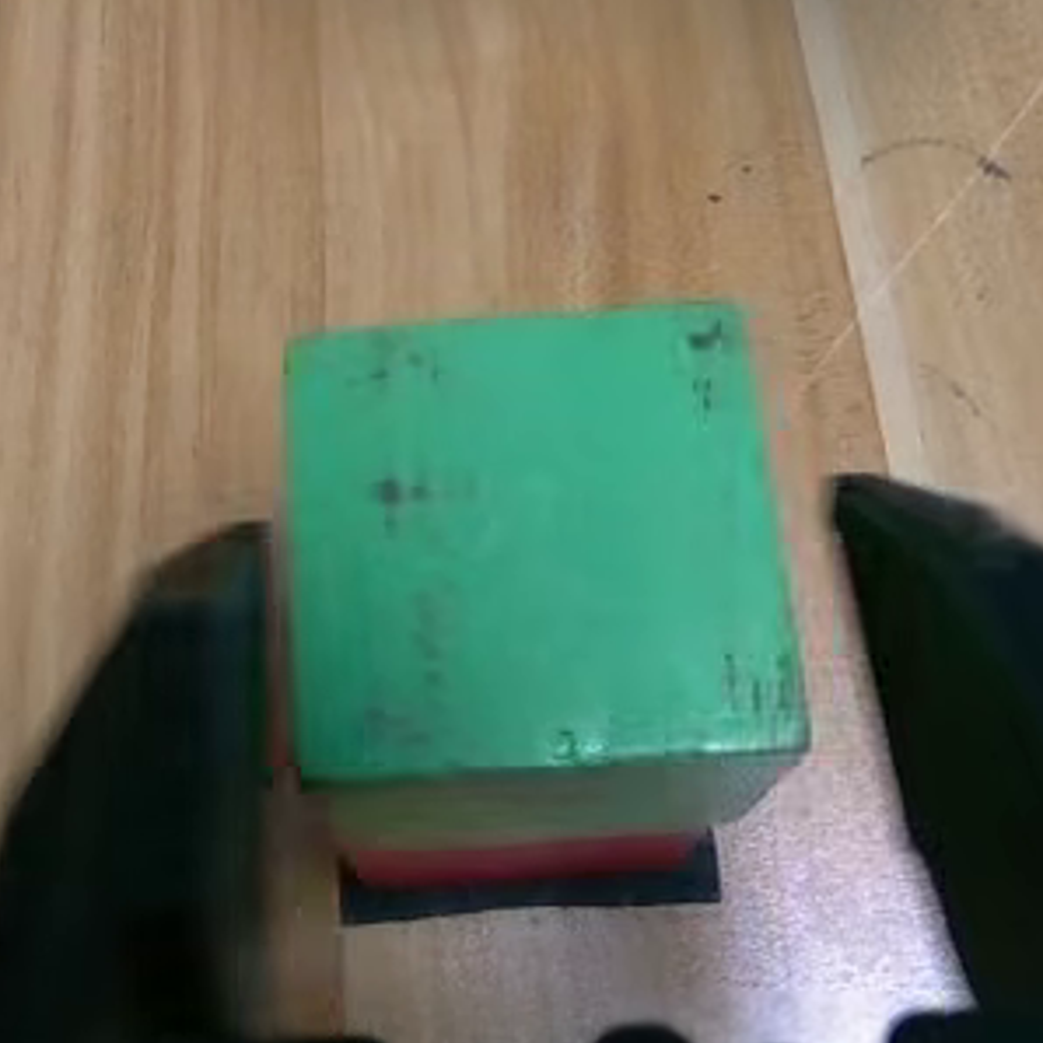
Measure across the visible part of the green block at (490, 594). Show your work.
Actual size ≈ 4.3 cm
Edges: (288, 613), (790, 568)
Size in the image = √((790 - 288)² + (613 - 568)²) = 504 px
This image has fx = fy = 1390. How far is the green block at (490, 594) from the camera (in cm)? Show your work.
Distance = focal length × actual size / size in the image = 1390 × 4.3 / 504 = 11.9 cm
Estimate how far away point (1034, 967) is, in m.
0.089
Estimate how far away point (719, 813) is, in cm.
13.9
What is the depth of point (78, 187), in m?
0.232
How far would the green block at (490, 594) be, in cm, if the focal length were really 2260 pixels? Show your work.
Distance = focal length × actual size / size in the image = 2260 × 4.3 / 504 = 19.3 cm
